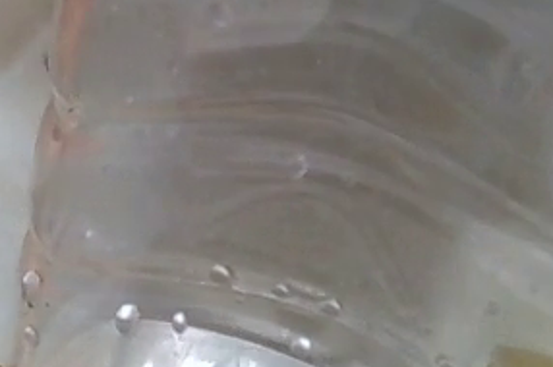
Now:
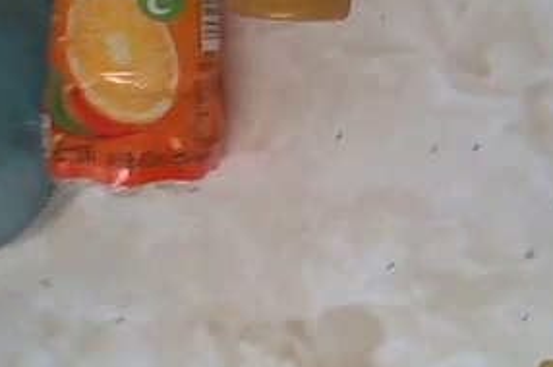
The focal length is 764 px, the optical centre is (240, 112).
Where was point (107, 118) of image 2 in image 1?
out of view
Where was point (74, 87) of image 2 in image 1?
out of view
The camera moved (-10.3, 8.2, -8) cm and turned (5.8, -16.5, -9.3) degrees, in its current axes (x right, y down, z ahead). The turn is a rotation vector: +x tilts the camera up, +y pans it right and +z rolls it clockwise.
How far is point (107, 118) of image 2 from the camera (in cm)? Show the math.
Match in image 1: out of view, so can't triangulate
Depth by eye ≈ 24.7 cm
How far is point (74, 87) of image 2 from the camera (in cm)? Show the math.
Match in image 1: out of view, so can't triangulate
Depth by eye ≈ 25.2 cm
